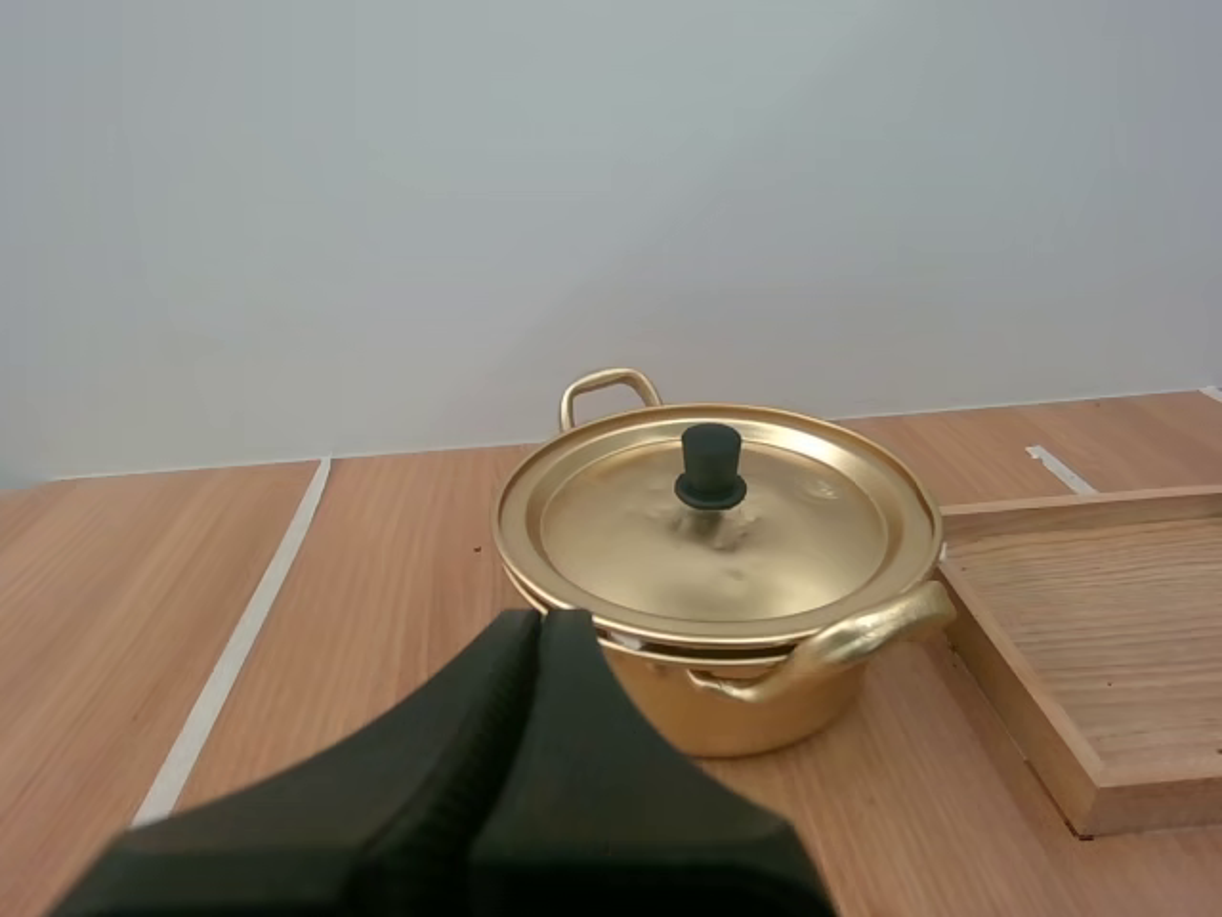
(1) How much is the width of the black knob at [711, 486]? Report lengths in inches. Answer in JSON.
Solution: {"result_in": 0.8}
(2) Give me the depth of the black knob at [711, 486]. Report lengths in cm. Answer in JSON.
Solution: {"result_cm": 28.1}
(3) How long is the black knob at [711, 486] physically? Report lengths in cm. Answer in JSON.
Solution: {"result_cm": 3.3}
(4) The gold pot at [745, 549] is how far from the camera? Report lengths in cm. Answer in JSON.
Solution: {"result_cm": 26.3}
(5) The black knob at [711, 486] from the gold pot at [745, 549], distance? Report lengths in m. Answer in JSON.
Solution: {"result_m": 0.030}
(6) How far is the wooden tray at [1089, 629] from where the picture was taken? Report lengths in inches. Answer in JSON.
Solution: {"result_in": 12.2}
